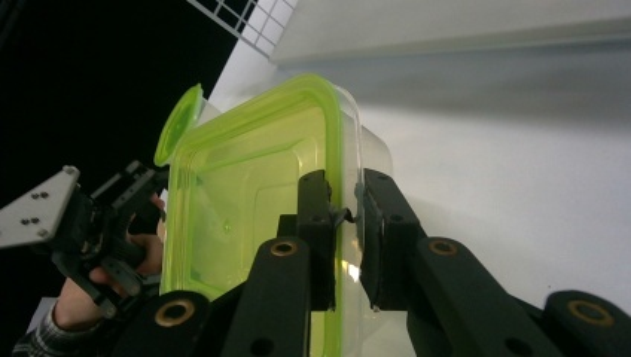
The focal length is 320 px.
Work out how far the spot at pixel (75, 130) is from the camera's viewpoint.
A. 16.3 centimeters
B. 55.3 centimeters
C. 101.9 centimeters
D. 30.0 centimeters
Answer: C
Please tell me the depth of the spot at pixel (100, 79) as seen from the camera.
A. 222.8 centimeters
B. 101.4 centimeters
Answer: B
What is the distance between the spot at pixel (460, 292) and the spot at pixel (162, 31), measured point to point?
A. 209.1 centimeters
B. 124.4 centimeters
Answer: B
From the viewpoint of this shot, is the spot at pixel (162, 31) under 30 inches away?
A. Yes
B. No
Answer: B
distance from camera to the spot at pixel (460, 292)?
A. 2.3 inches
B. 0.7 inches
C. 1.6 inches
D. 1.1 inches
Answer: A
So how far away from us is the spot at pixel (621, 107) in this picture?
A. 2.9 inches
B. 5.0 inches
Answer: B
